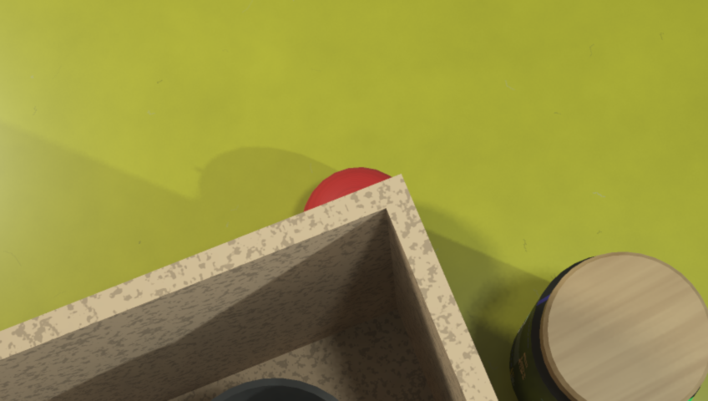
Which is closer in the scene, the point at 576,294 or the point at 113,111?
the point at 576,294

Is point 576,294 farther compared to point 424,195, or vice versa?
point 424,195

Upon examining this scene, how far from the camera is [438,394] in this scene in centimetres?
49.9

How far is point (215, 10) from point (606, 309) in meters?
0.33

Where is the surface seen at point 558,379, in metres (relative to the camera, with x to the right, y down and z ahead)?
(0.089, 0.078, 0.431)

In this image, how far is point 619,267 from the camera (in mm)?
441

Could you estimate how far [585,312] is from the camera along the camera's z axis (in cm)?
43.6

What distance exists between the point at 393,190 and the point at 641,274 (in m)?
0.14

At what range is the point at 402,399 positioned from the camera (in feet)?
1.84

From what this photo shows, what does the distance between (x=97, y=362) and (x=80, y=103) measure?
25.3 centimetres

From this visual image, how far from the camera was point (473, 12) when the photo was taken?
0.63 m

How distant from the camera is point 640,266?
1.445 ft

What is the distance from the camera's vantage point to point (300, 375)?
0.57 metres

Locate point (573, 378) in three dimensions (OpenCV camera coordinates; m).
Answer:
(0.095, 0.077, 0.429)

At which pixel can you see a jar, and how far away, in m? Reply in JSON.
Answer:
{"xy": [613, 334], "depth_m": 0.433}

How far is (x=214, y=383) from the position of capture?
57.1 centimetres

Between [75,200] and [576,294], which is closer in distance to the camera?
[576,294]

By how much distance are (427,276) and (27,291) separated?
1.068 feet
